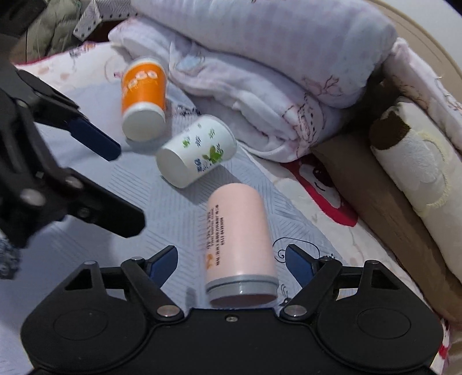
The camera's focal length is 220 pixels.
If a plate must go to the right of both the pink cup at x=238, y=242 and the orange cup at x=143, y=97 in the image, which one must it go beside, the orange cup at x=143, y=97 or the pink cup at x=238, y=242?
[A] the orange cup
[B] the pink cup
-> B
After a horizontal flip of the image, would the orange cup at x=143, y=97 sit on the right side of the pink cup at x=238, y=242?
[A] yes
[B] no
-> A
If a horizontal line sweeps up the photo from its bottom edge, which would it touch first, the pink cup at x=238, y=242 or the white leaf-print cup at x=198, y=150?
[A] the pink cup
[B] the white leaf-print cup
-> A
